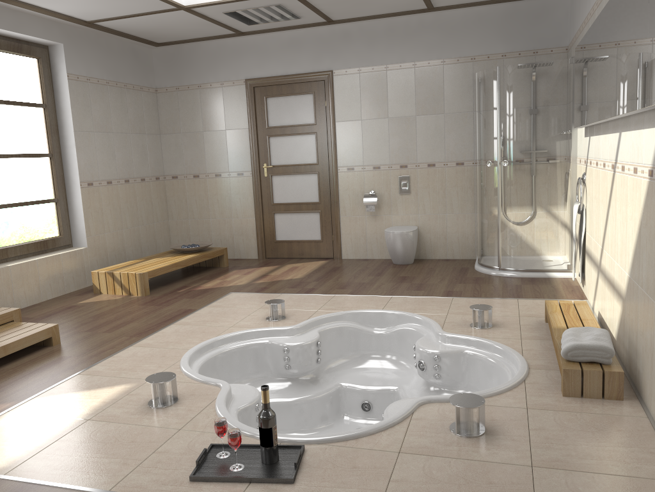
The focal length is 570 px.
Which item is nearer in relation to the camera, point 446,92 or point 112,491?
point 112,491

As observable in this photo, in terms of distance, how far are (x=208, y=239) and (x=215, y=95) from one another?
175cm

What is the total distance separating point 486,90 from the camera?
5.22m

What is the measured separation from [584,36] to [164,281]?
4380mm

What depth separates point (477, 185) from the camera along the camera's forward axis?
5.58m

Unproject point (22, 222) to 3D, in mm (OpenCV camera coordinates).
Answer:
(-2846, -218, 5286)

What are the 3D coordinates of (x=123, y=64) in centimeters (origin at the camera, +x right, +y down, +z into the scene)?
(-230, -205, 641)

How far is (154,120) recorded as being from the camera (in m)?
6.97

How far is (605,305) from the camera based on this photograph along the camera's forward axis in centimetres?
357

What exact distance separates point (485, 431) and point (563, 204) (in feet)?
10.5

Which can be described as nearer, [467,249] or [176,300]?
[176,300]

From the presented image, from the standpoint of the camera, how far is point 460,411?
238 centimetres

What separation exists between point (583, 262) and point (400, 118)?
2.54 metres

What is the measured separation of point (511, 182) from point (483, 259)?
2.69 feet

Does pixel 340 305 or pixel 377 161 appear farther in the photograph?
pixel 377 161

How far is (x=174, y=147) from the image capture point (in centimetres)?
706

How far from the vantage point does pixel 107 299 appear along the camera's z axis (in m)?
5.22

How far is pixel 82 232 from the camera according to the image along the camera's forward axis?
19.1ft

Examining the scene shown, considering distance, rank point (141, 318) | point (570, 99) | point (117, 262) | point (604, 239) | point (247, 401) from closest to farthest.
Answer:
1. point (247, 401)
2. point (604, 239)
3. point (141, 318)
4. point (570, 99)
5. point (117, 262)

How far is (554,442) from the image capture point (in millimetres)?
2274

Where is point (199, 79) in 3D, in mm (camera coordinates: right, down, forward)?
(-1540, -2001, 6813)

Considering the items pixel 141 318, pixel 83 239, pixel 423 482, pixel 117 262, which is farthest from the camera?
pixel 117 262

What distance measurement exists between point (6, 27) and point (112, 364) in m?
3.31
